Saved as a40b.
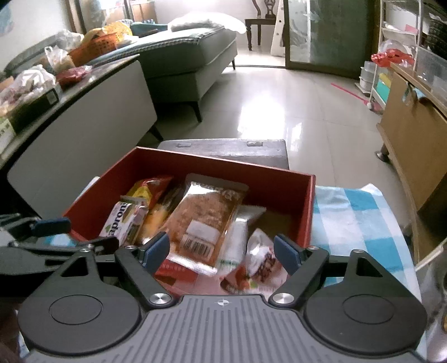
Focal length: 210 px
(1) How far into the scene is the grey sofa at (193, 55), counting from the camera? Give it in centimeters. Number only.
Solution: 66.7
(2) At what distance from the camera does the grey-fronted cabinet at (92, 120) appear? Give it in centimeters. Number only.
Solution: 47.7
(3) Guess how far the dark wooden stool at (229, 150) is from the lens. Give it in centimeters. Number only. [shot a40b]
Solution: 40.0
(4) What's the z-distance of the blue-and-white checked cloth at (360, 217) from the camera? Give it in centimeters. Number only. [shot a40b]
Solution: 25.6
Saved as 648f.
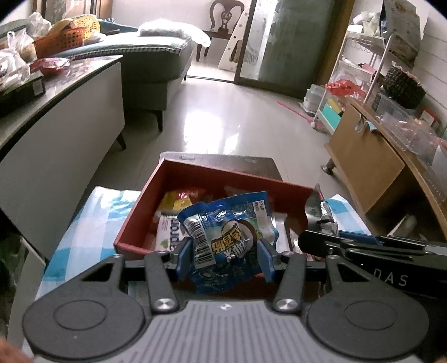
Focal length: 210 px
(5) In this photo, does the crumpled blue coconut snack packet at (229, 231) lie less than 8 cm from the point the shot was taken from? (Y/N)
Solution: N
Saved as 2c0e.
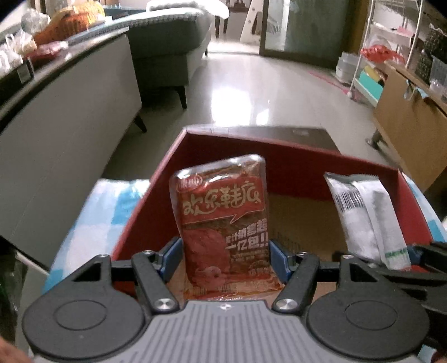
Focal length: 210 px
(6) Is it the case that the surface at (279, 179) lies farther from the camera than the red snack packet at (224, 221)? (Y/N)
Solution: Y
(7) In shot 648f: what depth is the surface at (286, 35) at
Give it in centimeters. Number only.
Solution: 130.1
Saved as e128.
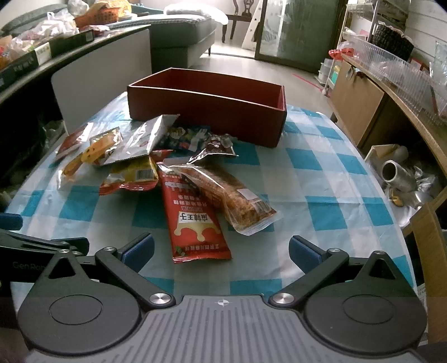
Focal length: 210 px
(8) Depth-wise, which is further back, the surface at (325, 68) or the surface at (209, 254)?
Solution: surface at (325, 68)
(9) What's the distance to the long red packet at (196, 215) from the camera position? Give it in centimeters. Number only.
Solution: 21.6
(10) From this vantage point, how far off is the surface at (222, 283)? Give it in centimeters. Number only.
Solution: 19.1
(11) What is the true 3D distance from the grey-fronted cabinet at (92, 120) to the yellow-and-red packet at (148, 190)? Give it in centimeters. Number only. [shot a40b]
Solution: 37.7
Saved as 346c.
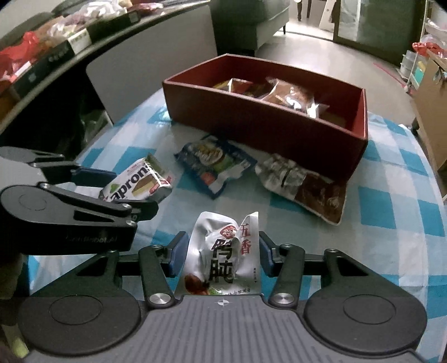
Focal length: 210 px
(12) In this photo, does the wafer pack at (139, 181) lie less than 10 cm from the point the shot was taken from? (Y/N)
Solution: N
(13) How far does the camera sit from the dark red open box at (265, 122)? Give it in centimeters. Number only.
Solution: 22.9
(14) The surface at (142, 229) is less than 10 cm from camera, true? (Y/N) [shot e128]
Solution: N
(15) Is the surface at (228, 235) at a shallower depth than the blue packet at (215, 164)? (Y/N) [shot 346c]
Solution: Y
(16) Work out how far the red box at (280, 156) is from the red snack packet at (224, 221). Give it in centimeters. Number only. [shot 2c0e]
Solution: 11.2
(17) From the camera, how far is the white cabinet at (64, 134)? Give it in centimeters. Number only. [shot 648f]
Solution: 35.2
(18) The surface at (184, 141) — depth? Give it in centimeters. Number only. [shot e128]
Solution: 30.9
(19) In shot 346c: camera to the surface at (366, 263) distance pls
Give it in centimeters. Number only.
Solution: 16.9
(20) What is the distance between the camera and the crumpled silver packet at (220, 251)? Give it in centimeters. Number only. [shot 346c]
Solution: 12.6
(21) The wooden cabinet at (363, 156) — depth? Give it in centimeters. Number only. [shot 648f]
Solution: 62.0
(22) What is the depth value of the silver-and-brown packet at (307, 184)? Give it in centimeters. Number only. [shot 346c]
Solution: 21.1
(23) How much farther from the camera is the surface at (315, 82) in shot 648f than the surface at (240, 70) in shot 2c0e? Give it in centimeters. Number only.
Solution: 42.9
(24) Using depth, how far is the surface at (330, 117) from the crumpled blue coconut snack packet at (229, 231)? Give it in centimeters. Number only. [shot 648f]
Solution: 118.5
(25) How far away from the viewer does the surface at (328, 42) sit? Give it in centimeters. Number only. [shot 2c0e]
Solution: 120.1
